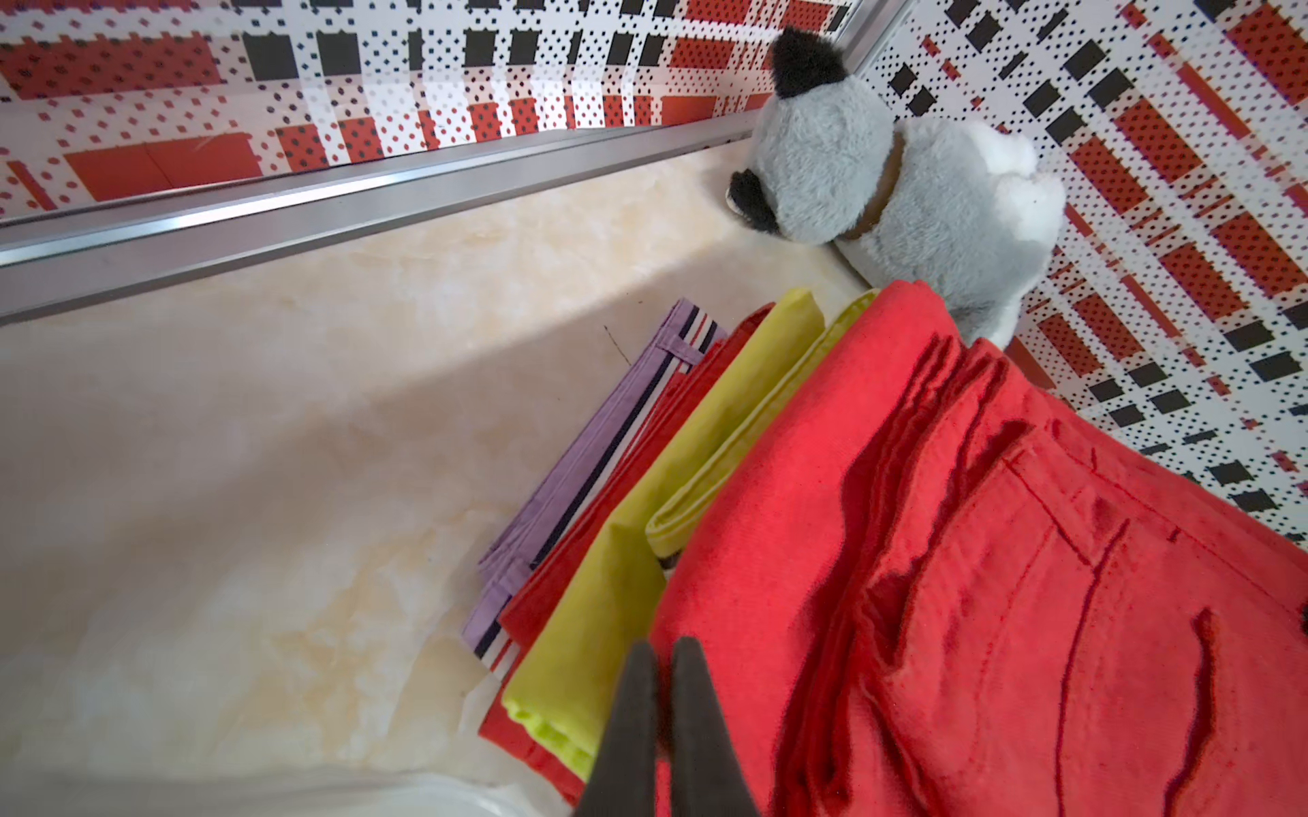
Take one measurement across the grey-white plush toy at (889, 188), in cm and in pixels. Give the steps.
Actual size ≈ 22.7 cm
Opposite edges: (757, 124), (1046, 265)
Apparent size = √((1046 − 757)² + (265 − 124)²) = 322 px
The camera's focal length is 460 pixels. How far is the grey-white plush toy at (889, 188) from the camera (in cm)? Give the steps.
Depth = focal length × actual size ÷ apparent size = 460 × 22.7 ÷ 322 = 32.4 cm
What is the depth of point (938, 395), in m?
0.21
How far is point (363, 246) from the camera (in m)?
0.24
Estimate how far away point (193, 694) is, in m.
0.15
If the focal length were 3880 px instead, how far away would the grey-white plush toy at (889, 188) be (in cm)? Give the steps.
Depth = focal length × actual size ÷ apparent size = 3880 × 22.7 ÷ 322 = 273.5 cm
